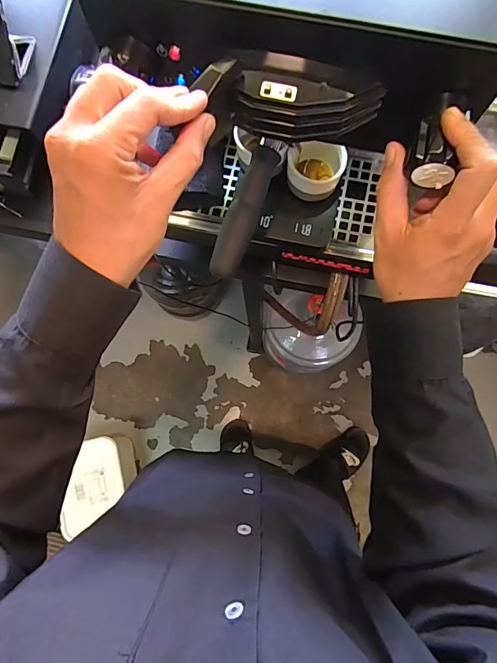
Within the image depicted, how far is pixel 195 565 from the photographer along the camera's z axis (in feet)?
0.947

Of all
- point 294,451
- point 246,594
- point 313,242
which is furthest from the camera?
point 294,451

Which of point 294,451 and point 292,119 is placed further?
point 294,451

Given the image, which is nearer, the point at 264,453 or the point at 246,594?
the point at 246,594

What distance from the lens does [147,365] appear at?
1572mm

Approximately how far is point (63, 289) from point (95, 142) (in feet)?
0.306

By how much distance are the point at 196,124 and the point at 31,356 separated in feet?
0.617

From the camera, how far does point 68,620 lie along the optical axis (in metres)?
0.208

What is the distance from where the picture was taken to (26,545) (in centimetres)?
30.9

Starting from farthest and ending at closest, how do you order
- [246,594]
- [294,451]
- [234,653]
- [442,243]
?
[294,451], [442,243], [246,594], [234,653]

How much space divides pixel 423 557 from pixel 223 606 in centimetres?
16.6

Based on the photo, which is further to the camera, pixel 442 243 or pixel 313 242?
pixel 313 242

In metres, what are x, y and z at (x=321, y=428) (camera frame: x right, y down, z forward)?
(0.265, 0.350, 1.466)

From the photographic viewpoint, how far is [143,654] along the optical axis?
8.01 inches

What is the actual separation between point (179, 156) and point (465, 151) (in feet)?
0.613

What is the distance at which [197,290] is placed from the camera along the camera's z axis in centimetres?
127.5

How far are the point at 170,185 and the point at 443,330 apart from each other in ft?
0.784

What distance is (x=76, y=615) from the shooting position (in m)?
0.213

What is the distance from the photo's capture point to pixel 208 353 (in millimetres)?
1564

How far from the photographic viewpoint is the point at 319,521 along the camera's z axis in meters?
0.525

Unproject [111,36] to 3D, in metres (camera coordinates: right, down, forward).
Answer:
(-0.103, -0.221, 0.303)

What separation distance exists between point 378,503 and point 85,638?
0.847 ft

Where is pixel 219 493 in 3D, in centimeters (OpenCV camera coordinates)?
(-3.2, 17.8, 44.5)
